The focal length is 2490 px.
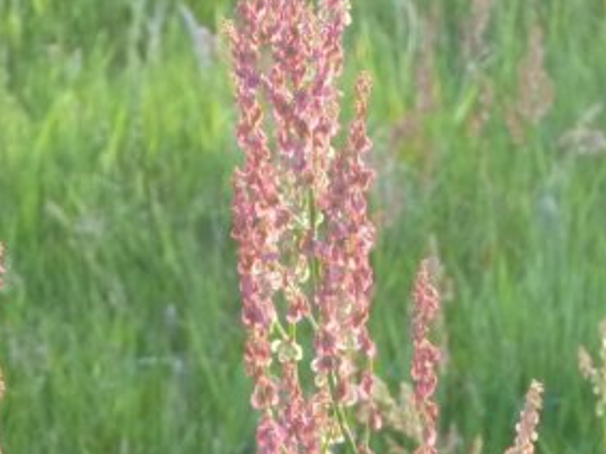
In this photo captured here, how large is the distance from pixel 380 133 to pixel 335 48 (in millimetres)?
2205

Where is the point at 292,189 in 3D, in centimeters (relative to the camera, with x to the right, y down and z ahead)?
(-1, -3, 195)

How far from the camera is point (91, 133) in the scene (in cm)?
436

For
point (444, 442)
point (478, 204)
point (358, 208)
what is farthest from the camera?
point (478, 204)

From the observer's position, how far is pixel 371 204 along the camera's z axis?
413 cm

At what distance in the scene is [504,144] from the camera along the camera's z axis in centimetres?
427

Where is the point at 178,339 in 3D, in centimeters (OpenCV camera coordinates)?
(-19, 17, 382)

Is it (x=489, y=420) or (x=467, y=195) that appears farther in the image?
(x=467, y=195)

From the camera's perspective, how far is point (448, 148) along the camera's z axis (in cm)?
428

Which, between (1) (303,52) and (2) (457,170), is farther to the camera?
(2) (457,170)

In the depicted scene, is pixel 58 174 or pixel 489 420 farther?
pixel 58 174

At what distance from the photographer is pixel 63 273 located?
400cm

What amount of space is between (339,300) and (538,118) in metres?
2.35

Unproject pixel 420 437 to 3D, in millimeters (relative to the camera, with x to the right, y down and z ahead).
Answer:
(94, 169, 2008)

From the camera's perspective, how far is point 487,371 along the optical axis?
11.7 feet

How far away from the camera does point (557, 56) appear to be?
15.3 ft

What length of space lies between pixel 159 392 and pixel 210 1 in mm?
1572

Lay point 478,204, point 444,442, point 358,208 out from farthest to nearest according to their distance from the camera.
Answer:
point 478,204 > point 444,442 > point 358,208

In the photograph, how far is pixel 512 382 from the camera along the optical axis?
11.7ft

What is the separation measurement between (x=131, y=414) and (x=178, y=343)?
0.32 meters

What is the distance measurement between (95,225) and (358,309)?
2.17 m

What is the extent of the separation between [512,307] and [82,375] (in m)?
0.64

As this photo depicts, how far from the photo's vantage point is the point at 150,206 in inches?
162
